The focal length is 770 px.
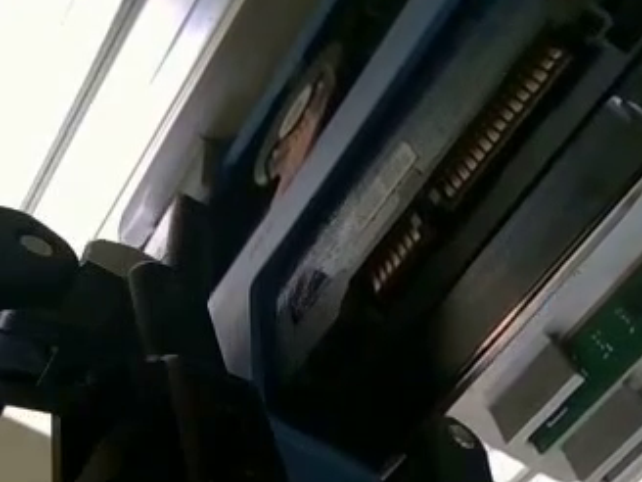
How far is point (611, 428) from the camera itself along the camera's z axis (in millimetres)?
280

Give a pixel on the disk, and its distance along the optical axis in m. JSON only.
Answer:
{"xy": [443, 218], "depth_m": 0.104}

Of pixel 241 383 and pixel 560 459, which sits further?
pixel 560 459

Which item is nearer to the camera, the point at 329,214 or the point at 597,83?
the point at 597,83

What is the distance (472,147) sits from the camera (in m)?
0.106

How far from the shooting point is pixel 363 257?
0.109 m

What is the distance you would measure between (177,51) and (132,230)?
0.185 feet

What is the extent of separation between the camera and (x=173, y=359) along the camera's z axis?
0.092 metres

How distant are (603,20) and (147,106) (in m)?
0.165

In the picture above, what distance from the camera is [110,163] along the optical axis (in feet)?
0.800

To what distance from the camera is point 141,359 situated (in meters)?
0.095

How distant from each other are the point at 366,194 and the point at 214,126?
0.418 ft

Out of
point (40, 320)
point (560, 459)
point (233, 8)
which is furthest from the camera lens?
point (560, 459)

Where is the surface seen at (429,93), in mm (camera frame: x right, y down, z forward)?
(15, -21, 116)

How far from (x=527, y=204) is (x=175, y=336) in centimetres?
4.9

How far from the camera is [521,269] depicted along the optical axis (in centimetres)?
10.3

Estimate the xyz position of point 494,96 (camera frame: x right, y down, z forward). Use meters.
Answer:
(0.022, -0.018, 0.105)

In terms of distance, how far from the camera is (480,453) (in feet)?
0.375
